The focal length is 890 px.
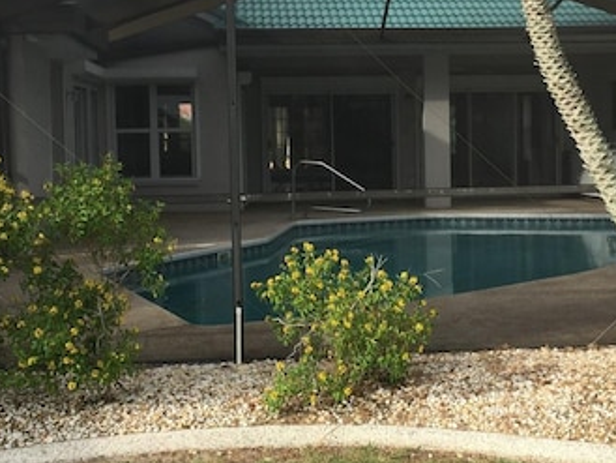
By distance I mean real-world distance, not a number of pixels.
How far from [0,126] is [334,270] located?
7.28m

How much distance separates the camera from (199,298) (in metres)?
9.64

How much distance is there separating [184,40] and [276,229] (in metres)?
4.10

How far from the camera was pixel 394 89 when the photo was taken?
18.9 meters

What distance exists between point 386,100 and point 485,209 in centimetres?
377

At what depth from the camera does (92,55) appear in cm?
1434

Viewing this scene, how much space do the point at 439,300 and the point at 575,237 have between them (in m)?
6.68

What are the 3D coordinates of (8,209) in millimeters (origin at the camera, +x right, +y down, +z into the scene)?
(-1539, -119, 4609)

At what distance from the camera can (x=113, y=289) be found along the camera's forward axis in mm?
5183

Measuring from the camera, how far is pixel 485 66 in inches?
732

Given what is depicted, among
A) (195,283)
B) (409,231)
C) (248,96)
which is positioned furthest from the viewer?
(248,96)

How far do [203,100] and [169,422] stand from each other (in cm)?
1282

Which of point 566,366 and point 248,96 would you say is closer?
point 566,366

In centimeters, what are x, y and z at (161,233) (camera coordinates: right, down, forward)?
(-86, 1, 524)

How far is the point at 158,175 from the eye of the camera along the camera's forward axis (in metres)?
17.2

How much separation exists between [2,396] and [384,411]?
220cm

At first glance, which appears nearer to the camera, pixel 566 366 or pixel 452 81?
pixel 566 366

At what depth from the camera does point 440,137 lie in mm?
17513

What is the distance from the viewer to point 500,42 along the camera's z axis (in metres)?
16.8

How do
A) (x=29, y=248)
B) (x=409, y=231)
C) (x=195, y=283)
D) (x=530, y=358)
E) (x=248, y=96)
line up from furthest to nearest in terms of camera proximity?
(x=248, y=96)
(x=409, y=231)
(x=195, y=283)
(x=530, y=358)
(x=29, y=248)

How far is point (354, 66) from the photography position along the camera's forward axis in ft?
59.3

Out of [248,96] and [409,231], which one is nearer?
[409,231]

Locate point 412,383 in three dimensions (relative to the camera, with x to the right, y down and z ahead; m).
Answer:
(0.61, 0.88, 5.22)
